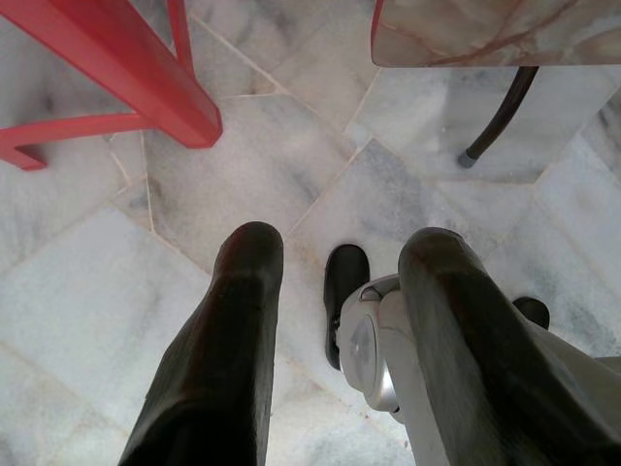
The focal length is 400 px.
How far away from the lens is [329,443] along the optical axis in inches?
24.99

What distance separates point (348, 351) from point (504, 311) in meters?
0.289

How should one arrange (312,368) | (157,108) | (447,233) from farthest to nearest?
(312,368) > (157,108) > (447,233)

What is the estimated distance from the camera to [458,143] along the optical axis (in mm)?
641

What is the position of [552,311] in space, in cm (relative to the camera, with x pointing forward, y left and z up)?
(64.2, -39.6, -13.0)

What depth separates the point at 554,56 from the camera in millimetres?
357

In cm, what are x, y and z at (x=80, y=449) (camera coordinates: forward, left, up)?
(64.1, 38.2, -35.7)

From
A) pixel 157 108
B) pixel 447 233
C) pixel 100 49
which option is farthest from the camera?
pixel 157 108

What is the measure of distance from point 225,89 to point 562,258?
2.033 feet

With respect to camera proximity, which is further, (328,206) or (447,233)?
(328,206)

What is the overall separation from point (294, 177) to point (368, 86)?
19.1cm

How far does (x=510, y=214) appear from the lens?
0.642m

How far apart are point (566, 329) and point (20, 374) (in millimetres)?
900

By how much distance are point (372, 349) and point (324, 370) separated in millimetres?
390

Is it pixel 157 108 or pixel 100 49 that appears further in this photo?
pixel 157 108

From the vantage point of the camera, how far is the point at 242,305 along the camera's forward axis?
0.225 feet

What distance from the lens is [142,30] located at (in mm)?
400

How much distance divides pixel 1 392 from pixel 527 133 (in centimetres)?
96.2

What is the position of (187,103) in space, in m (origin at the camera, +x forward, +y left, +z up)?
(0.518, 0.165, 0.170)

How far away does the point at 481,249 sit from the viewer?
25.30 inches

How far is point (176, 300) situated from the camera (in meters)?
0.639

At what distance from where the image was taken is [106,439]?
0.641 metres
